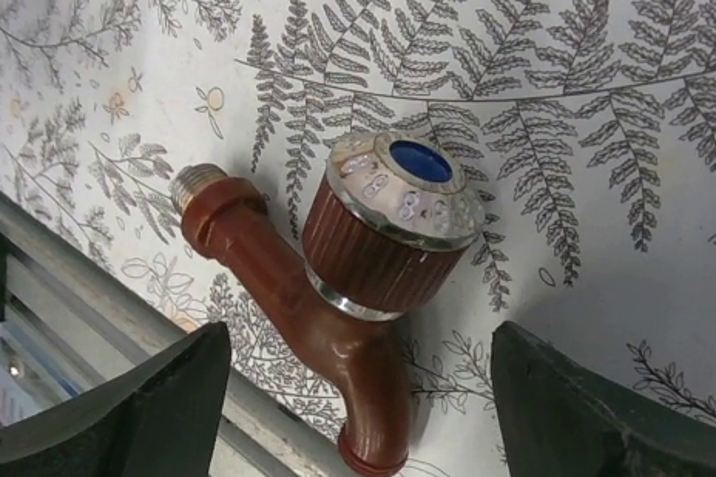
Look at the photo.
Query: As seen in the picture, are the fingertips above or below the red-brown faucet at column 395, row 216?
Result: Below.
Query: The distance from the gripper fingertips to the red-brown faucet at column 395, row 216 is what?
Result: 0.038 meters.
